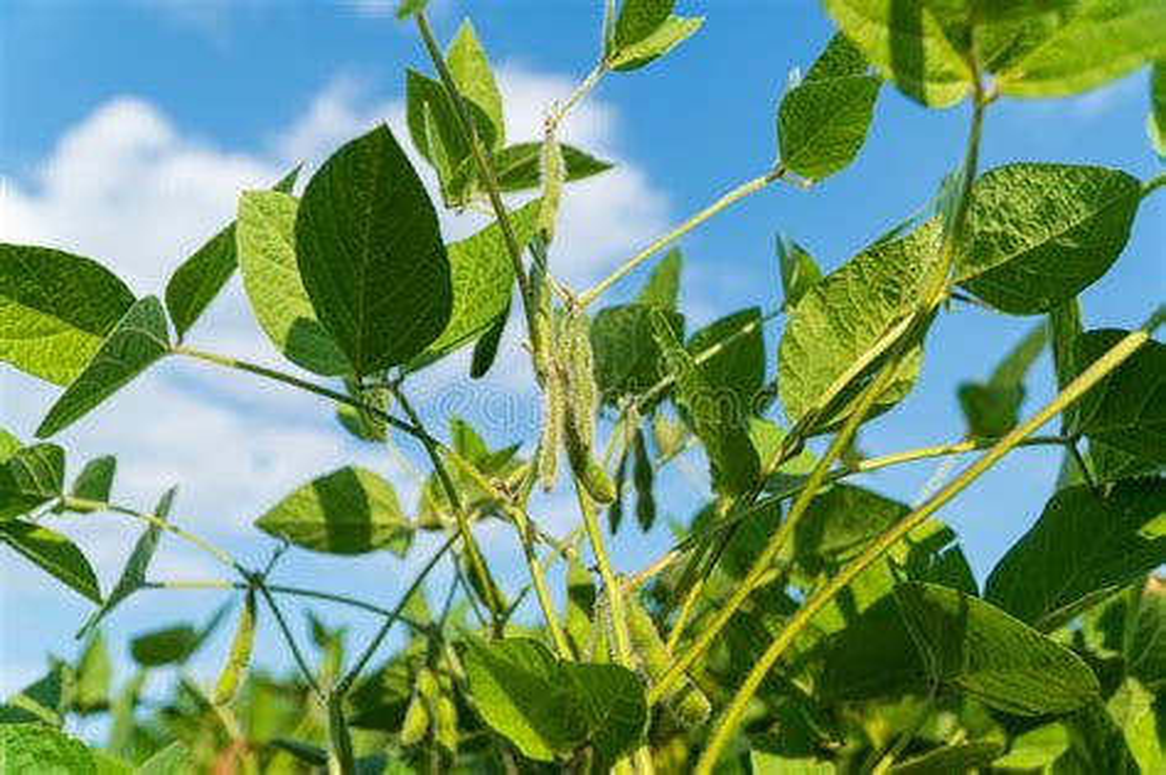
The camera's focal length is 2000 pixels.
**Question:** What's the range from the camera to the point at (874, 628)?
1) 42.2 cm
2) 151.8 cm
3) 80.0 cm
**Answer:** 3

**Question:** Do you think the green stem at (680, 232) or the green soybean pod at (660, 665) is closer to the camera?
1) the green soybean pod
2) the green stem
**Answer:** 1

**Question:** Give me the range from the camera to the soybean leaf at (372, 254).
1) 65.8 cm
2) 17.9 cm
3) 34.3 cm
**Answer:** 1

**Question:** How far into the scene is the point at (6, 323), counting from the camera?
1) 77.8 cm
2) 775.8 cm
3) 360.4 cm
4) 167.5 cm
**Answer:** 1

